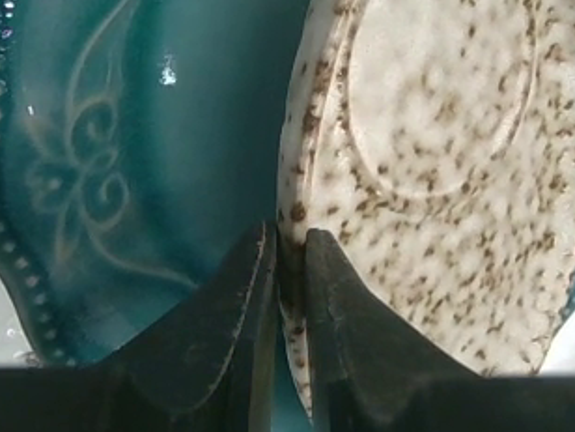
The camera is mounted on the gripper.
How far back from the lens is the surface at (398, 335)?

3.6 in.

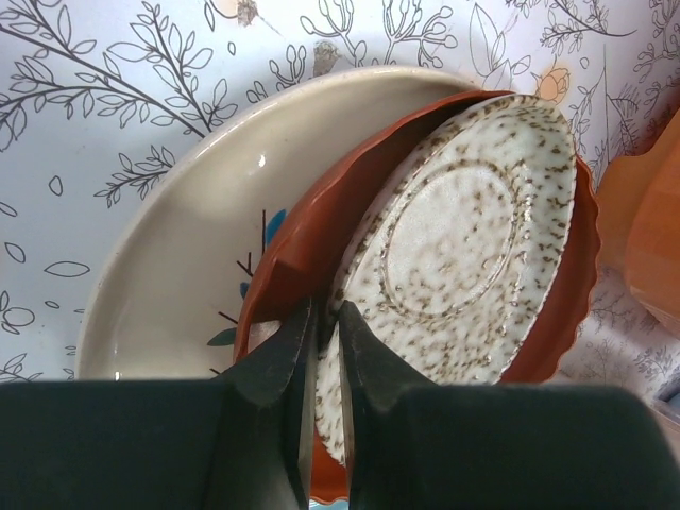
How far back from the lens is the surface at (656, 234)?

8.0 in.

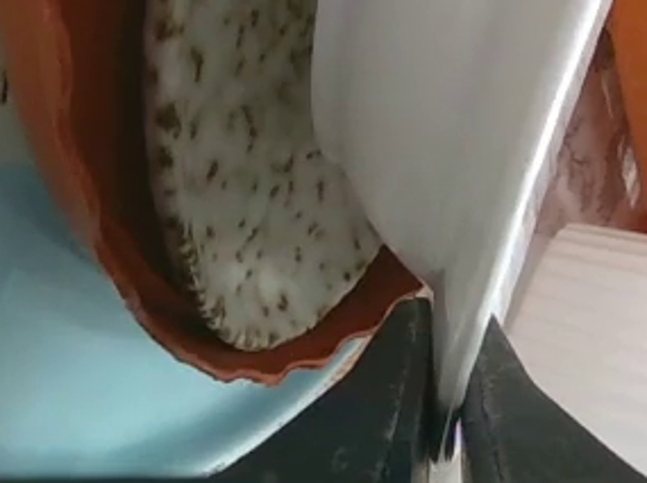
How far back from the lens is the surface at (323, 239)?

7.5 in.

